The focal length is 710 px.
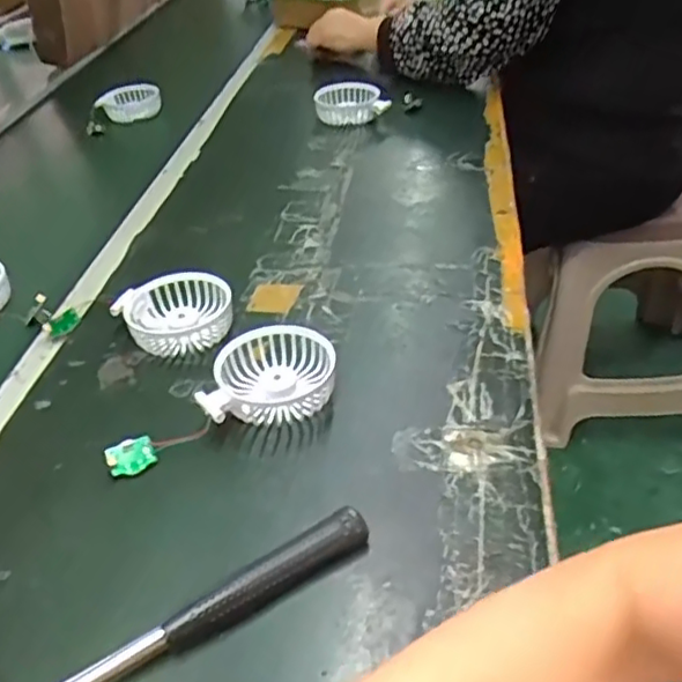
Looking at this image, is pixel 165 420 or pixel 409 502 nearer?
pixel 409 502

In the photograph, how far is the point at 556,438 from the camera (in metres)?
1.384

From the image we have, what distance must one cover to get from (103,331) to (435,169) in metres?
0.440

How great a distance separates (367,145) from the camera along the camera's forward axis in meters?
0.935

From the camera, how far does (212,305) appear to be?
25.01 inches

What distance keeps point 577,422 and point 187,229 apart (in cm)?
89.4

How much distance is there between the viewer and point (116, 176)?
123.6cm

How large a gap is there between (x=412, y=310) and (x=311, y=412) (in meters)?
0.153

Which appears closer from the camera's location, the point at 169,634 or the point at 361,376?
the point at 169,634

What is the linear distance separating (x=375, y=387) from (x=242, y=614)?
0.696 feet

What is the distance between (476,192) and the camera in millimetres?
799

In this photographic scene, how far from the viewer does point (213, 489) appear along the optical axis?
0.480m

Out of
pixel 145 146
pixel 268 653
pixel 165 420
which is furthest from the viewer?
pixel 145 146

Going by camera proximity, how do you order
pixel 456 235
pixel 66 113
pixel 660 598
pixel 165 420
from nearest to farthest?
pixel 660 598, pixel 165 420, pixel 456 235, pixel 66 113

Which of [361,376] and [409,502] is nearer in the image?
[409,502]

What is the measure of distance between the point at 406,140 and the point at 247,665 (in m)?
0.733

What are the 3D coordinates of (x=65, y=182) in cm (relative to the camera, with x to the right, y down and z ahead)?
(-66.1, -38.1, 169.4)

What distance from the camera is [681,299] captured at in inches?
58.03

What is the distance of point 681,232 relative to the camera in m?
1.159

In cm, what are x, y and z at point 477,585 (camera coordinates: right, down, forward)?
(7.9, 14.2, 41.0)

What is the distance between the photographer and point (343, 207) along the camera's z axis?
804 mm

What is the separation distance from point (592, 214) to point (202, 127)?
28.40 inches

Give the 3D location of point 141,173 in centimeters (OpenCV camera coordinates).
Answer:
(-33.8, -28.3, 119.7)
